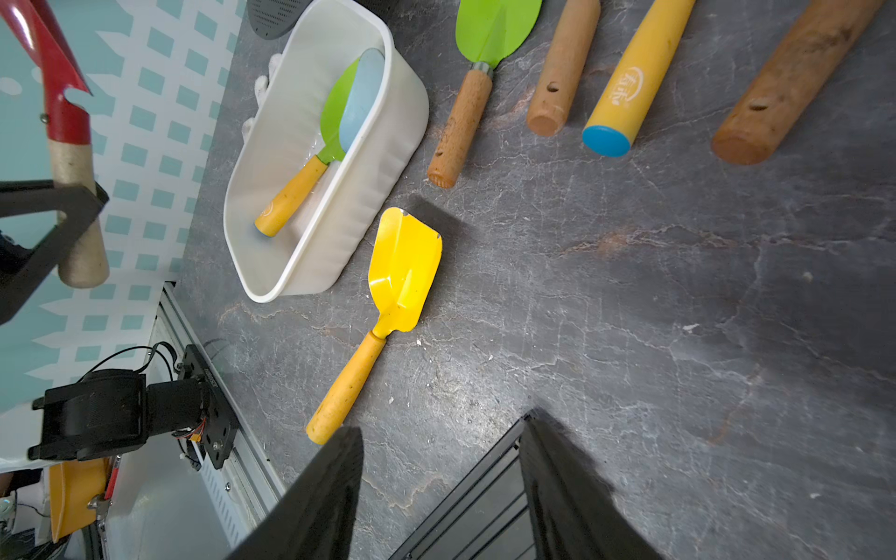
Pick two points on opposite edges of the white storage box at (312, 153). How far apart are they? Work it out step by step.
Real span ≈ 24.8 cm
Opposite edges: (239, 276), (388, 29)
Span in the image = sqrt((388 - 239)^2 + (276 - 29)^2) = 288 px
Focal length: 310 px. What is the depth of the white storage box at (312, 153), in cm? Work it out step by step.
Distance = focal length * real span / span in the image = 310 * 24.8 / 288 = 26.7 cm
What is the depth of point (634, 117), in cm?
15.9
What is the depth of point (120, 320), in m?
0.604
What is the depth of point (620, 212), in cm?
18.3
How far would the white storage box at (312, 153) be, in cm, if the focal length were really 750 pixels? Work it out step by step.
Distance = focal length * real span / span in the image = 750 * 24.8 / 288 = 64.6 cm
